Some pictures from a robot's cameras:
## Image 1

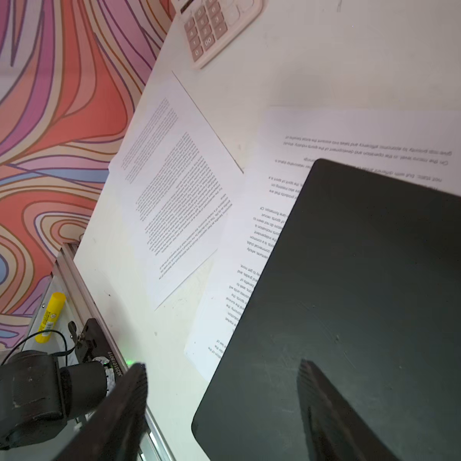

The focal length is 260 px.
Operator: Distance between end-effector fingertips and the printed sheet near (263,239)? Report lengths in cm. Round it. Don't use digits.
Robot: Twenty centimetres.
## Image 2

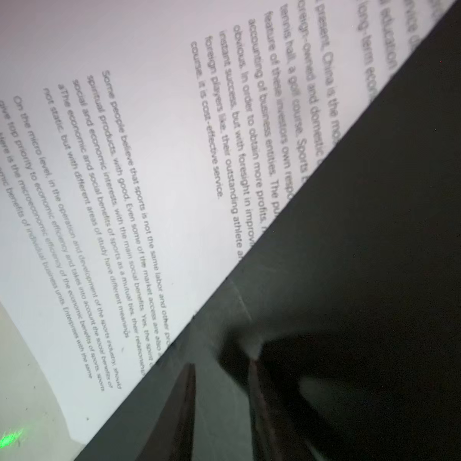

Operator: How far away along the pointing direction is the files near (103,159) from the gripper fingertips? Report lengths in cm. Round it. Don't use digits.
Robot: Five centimetres.
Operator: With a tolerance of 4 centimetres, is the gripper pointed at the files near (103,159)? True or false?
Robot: False.
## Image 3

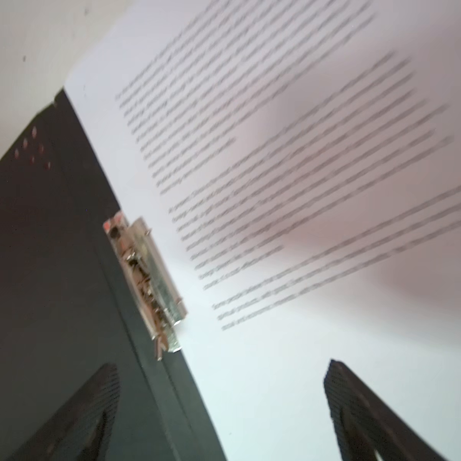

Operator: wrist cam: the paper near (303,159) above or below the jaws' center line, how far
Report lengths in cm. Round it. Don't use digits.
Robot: Six centimetres up.
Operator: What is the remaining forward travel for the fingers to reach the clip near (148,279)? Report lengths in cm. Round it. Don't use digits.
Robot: Nine centimetres.
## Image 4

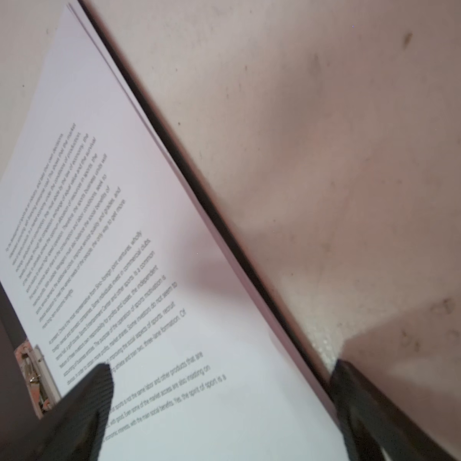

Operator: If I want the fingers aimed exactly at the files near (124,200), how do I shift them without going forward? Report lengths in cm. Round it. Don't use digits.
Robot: Five centimetres left; four centimetres up.
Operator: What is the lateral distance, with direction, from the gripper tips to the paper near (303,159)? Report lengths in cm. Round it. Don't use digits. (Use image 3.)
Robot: Five centimetres right.
